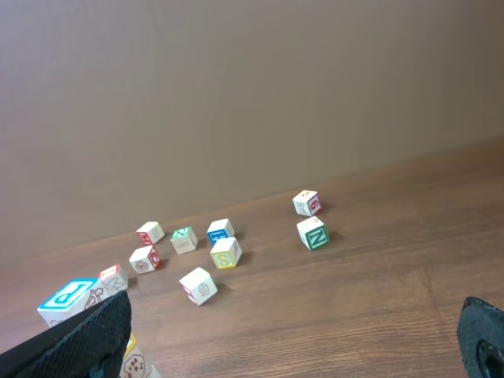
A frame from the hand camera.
- the topmost cube at (306, 201) less than 1.1 m from the end effector fingertips
Write 1 for yes and 0 for no.
- 1
- am i left of the yellow-faced cube at (227, 251)
Write 1 for yes and 0 for no.
- 0
- what's the forward distance to the yellow-faced cube at (227, 251) from the fingertips along the approach axis
[meters]
- 0.315 m
